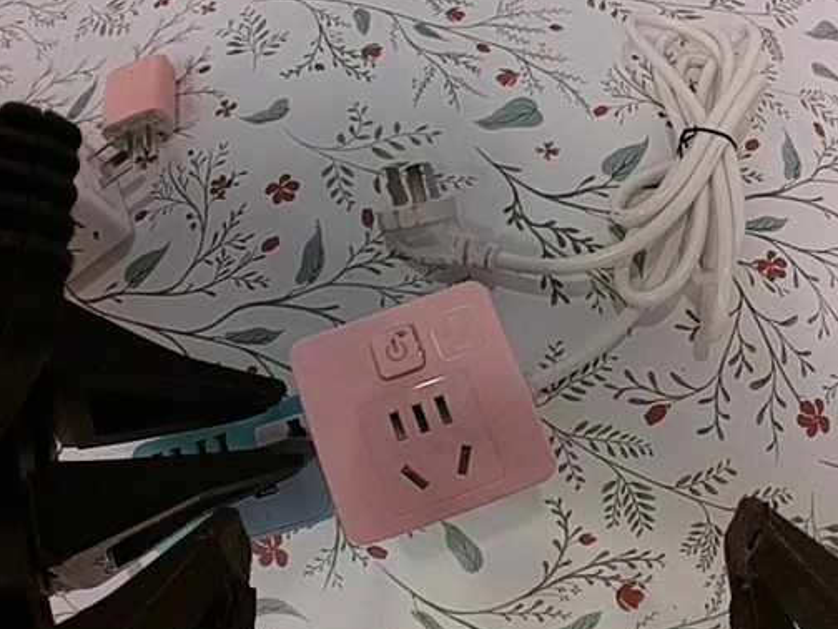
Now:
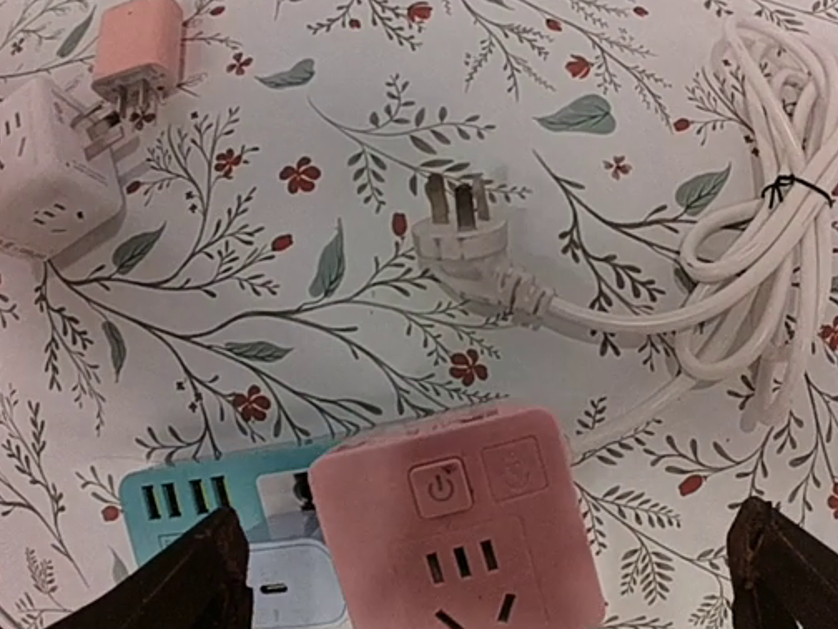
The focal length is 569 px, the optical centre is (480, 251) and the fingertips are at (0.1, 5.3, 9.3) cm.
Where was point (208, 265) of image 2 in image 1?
[208, 270]
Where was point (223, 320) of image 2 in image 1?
[223, 314]
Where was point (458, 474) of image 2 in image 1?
[410, 337]
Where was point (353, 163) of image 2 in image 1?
[326, 175]
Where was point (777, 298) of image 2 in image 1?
[698, 227]
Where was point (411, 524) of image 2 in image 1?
[374, 386]
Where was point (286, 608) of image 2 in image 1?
[277, 509]
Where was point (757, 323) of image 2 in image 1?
[684, 251]
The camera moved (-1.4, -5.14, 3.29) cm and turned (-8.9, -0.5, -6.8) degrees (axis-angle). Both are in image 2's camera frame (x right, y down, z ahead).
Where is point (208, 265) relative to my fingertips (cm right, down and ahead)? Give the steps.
Match in image 1: (208, 270)
Lens distortion: noticeable, but triangulation still works here
With the camera's turn undone = (208, 270) rotated by (8.9, 0.5, 6.8) degrees = (216, 149)
Parallax in y = 149 - 265 = -116 px
Pixels from centre = 149 - 251 = -102 px
Depth = (focal length * move down - pixels from centre * move ahead) / parallax = (569 * (-5.14) - (-102) * 3.29) / (-116) = (-2924.66 - (-335.58)) / (-116) = -2589.08 / (-116) = 22.3 cm
Right of the camera ~ -11.6 cm
Down from the camera ~ 0.6 cm
From the fingertips = (right, down, depth) - fingertips = (-11.6, 0.6, 22.3) - (0.1, 5.3, 9.3) = (-11.7, -4.7, 13.0) cm
Between the fingers? no
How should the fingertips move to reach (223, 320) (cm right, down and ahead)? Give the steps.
Match in image 1: (223, 314)
Lens distortion: noticeable, but triangulation still works here
With the camera's turn undone = (223, 314) rotated by (8.9, 0.5, 6.8) degrees = (229, 195)
Parallax in y = 195 - 320 = -125 px
Pixels from centre = 195 - 251 = -56 px
Depth = (focal length * move down - pixels from centre * move ahead) / parallax = (569 * (-5.14) - (-56) * 3.29) / (-125) = (-2924.66 - (-184.24)) / (-125) = -2740.42 / (-125) = 21.9 cm
Right of the camera ~ -10.7 cm
Down from the camera ~ 2.9 cm
From the fingertips = (right, down, depth) - fingertips = (-10.7, 2.9, 21.9) - (0.1, 5.3, 9.3) = (-10.8, -2.4, 12.6) cm
Between the fingers? no
